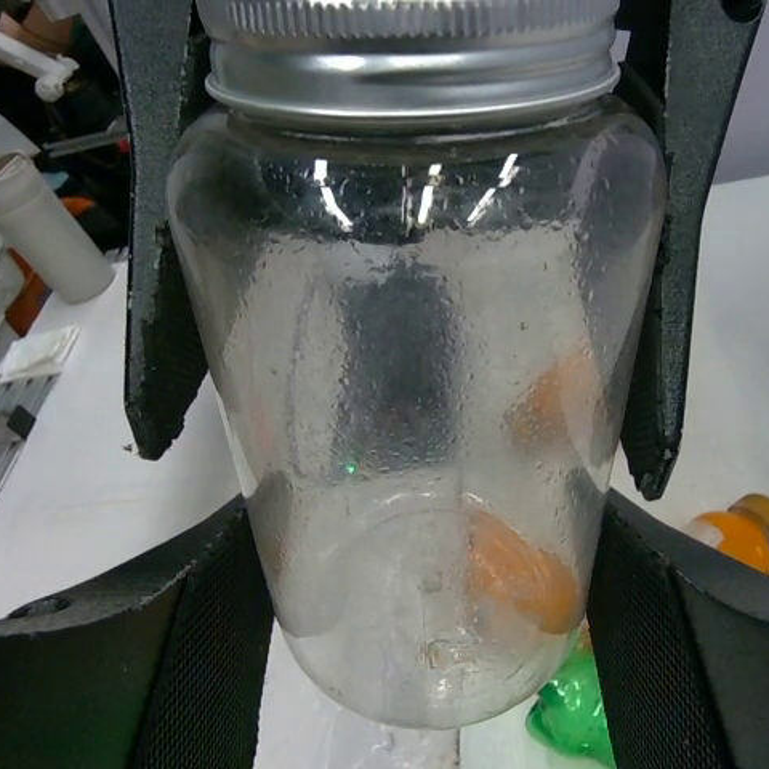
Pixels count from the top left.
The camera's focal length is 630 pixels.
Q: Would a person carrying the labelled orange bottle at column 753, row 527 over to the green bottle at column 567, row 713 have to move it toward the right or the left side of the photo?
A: Left.
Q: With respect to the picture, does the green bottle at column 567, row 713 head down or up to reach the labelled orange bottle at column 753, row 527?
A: Up.
